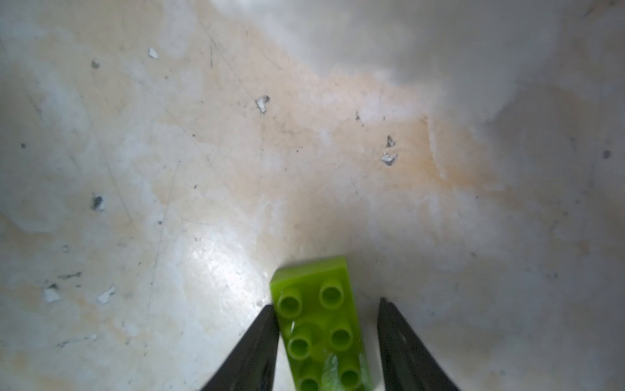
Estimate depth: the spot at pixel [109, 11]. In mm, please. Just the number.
78
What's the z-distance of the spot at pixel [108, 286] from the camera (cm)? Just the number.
9.1
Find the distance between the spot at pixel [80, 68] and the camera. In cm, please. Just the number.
8.1
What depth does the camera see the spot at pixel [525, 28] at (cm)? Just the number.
7.6
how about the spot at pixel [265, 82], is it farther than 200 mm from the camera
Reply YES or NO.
NO.
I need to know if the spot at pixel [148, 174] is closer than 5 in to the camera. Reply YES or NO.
YES.
